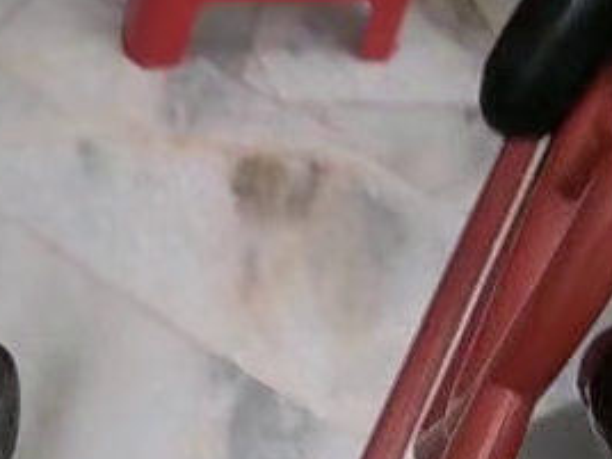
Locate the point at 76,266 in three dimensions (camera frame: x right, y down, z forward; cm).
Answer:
(-22.9, 3.7, 91.0)

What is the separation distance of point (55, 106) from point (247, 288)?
0.949 ft

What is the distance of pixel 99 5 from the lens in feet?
3.558

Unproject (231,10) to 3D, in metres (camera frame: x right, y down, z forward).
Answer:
(-0.091, -0.261, 1.140)

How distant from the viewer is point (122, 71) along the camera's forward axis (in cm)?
104.7

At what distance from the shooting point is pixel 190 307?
920 millimetres

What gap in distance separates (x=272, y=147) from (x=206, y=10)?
0.201 metres

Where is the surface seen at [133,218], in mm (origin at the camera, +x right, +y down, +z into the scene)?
(-179, -11, 955)

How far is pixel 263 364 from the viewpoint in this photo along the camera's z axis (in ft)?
2.987

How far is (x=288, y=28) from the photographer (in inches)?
45.41

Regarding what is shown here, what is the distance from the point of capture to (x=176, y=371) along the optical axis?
880mm

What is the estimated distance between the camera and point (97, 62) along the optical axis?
1042 mm

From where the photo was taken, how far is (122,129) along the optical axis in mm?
1008

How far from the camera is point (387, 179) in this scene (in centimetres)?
108.0

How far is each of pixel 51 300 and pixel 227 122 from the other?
297mm

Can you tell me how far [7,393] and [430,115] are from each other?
1.078 meters

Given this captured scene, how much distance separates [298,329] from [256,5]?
0.434 m

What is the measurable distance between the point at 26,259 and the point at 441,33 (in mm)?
622
